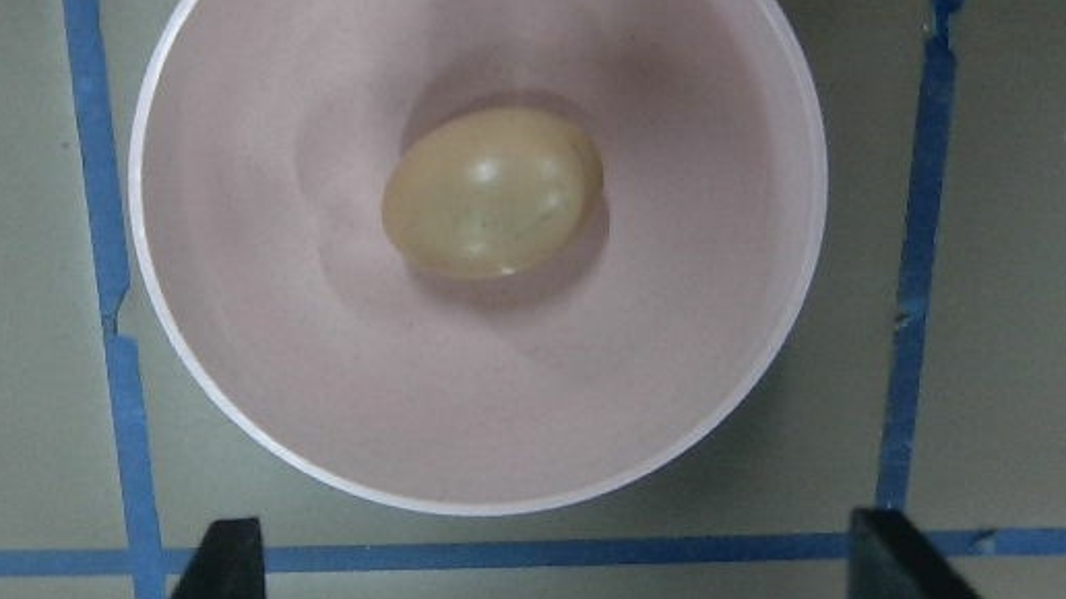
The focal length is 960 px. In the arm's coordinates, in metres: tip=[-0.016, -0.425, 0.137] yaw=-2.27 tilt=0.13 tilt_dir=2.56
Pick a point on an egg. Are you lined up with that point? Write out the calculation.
Egg: pixel (494, 193)
Where the gripper would land: (513, 302)
Offset right in the image ~ -0.006 m
Offset up in the image ~ 0.038 m
Image right, in the arm's axes = (cos(yaw), sin(yaw)) = (cos(-2.27), sin(-2.27)) = (-0.644, -0.765)
Image up, in the arm's axes = (-sin(yaw), cos(yaw)) = (0.765, -0.644)
Move = offset right * image right + offset up * image up = -0.006 * (-0.644, -0.765) + 0.038 * (0.765, -0.644) = (0.033, -0.020) m
Target = tip + move = (-0.016, -0.425) + (0.033, -0.020) = (0.017, -0.445) m
Distance to move = sqrt(0.033**2 + (-0.020)**2) = 0.039 m
Lined up (within 0.02 m)? 0.039 >= 0.02, so no
